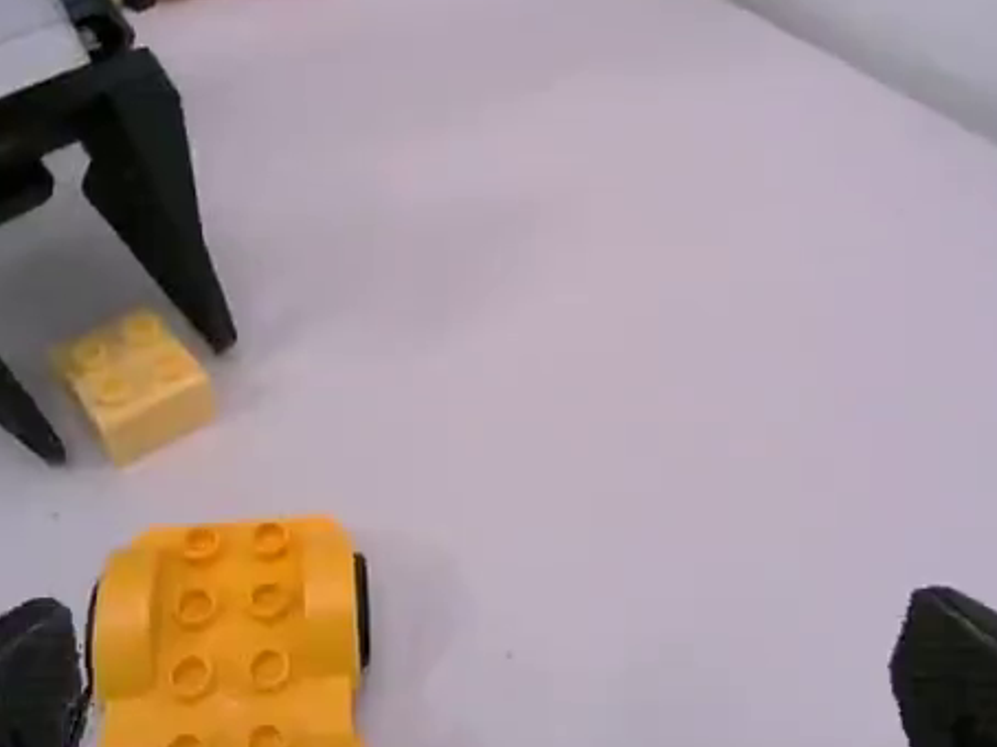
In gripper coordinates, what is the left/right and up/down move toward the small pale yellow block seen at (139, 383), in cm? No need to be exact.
left: 10 cm, down: 5 cm

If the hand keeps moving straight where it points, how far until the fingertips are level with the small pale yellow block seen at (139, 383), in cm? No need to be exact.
roughly 14 cm

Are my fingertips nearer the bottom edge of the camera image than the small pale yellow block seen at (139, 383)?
yes

